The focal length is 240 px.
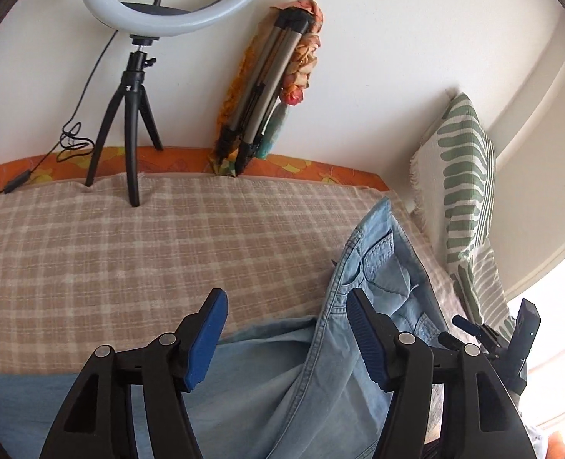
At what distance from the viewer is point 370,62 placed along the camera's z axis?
14.95 inches

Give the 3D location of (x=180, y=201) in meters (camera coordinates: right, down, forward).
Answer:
(-0.151, -0.041, 0.328)

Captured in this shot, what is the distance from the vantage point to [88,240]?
0.22m

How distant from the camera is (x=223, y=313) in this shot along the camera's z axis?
0.344 feet

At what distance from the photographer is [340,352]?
0.801ft

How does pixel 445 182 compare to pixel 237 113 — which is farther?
pixel 445 182

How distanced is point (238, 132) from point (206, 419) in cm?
40.8

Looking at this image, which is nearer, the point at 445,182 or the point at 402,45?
the point at 402,45

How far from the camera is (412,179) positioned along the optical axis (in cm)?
65.2

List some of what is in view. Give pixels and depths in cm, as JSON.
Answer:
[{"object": "small black tripod", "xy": [138, 91], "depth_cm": 22.0}, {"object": "pants", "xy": [330, 379], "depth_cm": 22.6}, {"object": "colourful scarf", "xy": [301, 67], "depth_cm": 29.4}]

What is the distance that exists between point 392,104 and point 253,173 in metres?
0.40

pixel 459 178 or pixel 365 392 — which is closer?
pixel 365 392

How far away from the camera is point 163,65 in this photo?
263 millimetres

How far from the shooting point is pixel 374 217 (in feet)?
1.06

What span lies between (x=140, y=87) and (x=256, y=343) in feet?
1.13

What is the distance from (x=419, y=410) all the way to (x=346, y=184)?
590 millimetres

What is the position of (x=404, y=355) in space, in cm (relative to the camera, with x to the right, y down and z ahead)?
(4.1, 4.3, 6.4)

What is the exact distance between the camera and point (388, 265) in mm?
384
